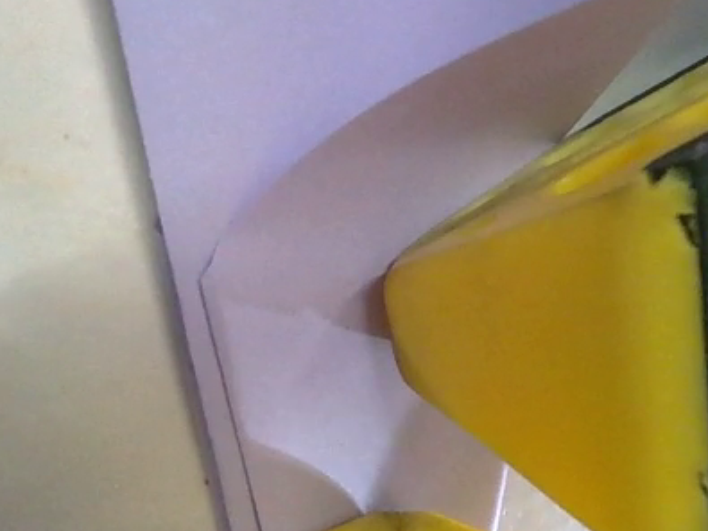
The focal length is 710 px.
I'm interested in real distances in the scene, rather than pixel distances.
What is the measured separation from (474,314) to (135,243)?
34mm

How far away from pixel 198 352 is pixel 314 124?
2.7 centimetres

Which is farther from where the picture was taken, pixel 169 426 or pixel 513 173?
pixel 513 173

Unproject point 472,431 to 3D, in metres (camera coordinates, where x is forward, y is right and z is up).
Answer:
(0.072, 0.012, -0.017)

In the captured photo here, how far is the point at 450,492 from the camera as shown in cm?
9.7

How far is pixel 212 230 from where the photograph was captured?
7.3 cm

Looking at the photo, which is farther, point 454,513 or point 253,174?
point 454,513

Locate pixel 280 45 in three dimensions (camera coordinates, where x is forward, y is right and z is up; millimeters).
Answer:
(74, -8, 23)

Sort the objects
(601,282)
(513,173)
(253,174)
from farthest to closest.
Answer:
1. (513,173)
2. (253,174)
3. (601,282)

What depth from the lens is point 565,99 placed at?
99 mm

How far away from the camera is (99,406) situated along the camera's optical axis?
71mm

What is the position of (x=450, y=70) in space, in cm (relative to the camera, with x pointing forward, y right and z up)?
(8.8, 1.2, 2.4)

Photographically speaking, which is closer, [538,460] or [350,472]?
[538,460]

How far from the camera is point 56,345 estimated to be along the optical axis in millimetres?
68

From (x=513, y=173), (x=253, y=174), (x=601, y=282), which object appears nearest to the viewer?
(x=601, y=282)

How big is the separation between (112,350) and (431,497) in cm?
4.8

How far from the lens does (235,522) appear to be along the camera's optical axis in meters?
0.080

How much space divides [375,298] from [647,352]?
0.038m

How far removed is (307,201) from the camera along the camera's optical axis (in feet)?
0.258

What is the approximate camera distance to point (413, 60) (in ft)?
0.278

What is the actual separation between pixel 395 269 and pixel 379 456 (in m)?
0.025

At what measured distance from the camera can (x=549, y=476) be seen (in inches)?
2.54
